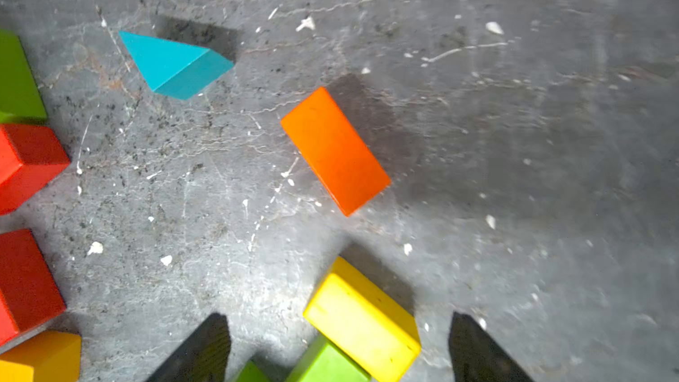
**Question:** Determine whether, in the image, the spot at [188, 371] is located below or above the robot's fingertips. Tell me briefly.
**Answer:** The spot at [188, 371] appears below the robot's fingertips in the image.

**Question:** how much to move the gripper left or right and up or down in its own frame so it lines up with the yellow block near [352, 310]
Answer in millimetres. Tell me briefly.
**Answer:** It's 2 millimeters to the right and 51 millimeters down.

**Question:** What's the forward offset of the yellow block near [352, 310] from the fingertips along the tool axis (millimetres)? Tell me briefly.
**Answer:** Something like 45 millimeters.

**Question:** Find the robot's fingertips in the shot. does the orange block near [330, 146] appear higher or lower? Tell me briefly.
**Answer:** The orange block near [330, 146] is higher in the shot.

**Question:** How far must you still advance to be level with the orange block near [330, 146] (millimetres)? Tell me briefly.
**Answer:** Estimated 80 millimeters.

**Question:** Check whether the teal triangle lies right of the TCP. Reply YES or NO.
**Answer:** NO

